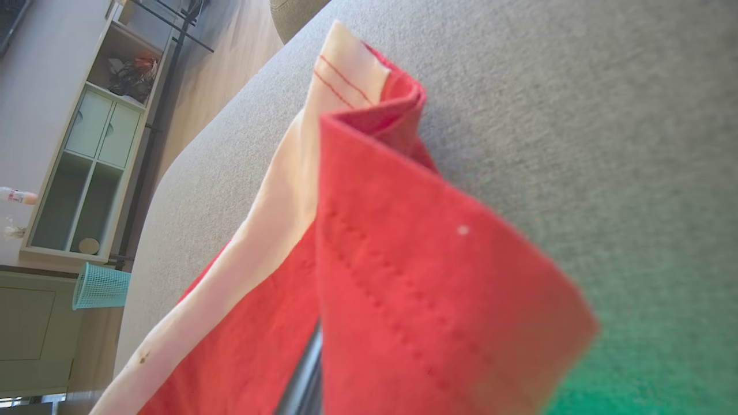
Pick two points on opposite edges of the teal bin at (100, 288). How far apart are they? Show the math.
Real size ≈ 21.5 cm
Opposite edges: (97, 308), (105, 266)
Size in the image = sqrt((105 - 97)^2 + (308 - 266)^2) = 43 px
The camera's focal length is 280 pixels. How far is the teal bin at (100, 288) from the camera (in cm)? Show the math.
Depth = focal length * real size / size in the image = 280 * 21.5 / 43 = 140.0 cm
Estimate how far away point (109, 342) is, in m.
1.644
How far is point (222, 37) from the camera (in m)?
1.678
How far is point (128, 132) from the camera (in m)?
1.730
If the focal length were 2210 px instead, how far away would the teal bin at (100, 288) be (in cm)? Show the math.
Depth = focal length * real size / size in the image = 2210 * 21.5 / 43 = 1105.0 cm
